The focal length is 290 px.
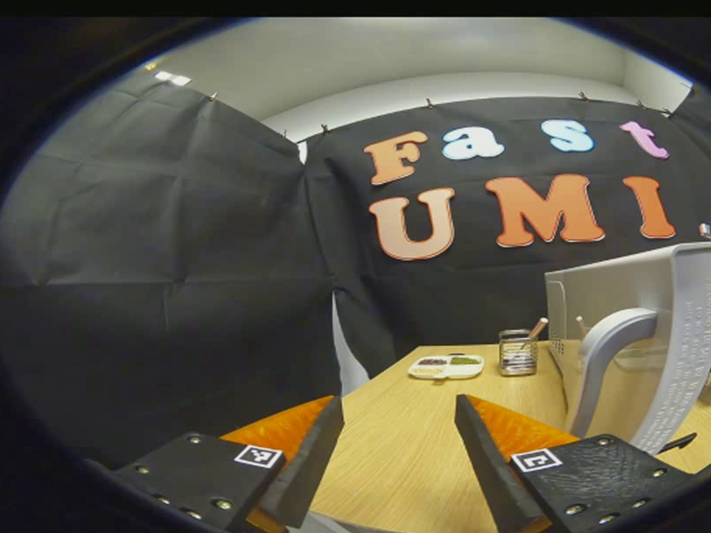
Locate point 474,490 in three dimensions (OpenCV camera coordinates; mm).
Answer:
(99, 229, 157)

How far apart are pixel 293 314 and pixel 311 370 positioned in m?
0.256

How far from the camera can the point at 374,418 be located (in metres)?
0.371

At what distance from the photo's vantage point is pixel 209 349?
682 mm

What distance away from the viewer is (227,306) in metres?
0.765

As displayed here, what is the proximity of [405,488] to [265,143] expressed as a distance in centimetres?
155.4

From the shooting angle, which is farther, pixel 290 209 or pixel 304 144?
pixel 304 144

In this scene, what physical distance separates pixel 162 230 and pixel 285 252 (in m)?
0.491

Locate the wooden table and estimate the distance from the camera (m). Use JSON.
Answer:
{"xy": [403, 470], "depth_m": 0.219}

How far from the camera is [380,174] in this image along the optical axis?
3.873ft

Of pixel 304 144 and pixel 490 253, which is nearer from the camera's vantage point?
pixel 490 253

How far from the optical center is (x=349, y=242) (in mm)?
1204

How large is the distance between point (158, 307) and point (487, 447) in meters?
0.759

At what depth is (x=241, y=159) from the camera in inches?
41.59

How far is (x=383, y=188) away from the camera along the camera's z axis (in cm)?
113.1

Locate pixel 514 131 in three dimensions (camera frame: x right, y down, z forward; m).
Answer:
(0.655, -0.699, 0.950)

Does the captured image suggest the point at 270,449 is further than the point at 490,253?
No

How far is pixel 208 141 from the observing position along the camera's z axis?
91.7 centimetres

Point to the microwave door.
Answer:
(679, 338)
